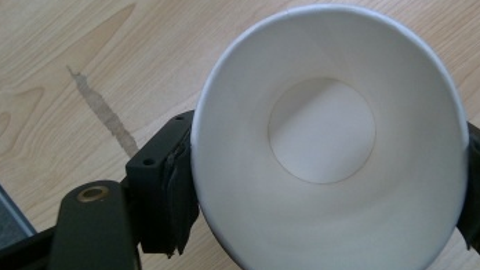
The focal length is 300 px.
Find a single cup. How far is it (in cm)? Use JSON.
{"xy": [328, 145], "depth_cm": 13.9}
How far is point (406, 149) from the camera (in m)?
0.102
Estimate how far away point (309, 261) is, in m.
0.084
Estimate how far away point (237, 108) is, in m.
0.098
